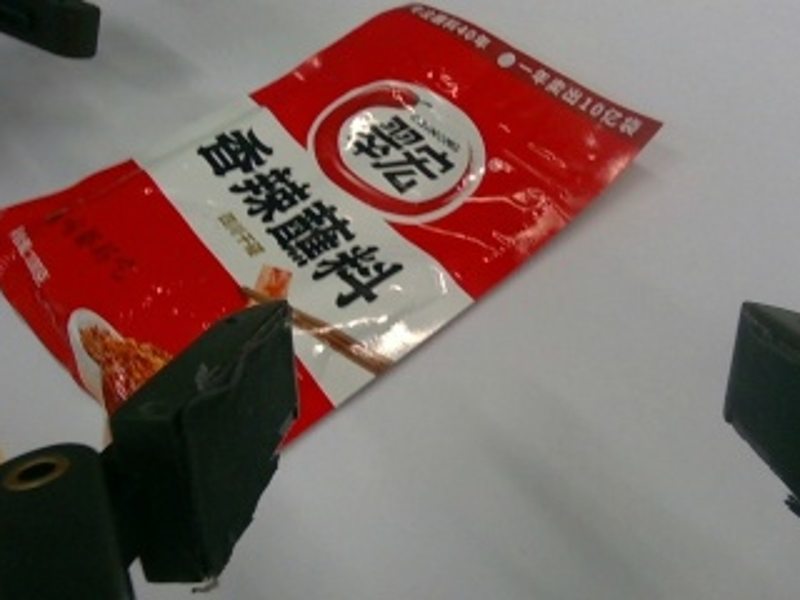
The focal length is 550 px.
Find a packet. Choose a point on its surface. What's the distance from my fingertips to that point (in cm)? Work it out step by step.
Where the fingertips would meet: pixel (507, 331), depth ≈ 11.2 cm
Packet: pixel (356, 196), depth ≈ 21.6 cm
Ahead = object depth − fingertip depth = 21.6 − 11.2 = 10.4 cm
Right of the fingertips ≈ -5.2 cm
Down from the fingertips ≈ -4.7 cm
Total distance = √(ahead² + right² + down²) = √(10.4² + (-5.2)² + (-4.7)²) = 12.5 cm
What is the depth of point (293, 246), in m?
0.199
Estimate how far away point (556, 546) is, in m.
0.152
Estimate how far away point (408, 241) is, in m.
0.203
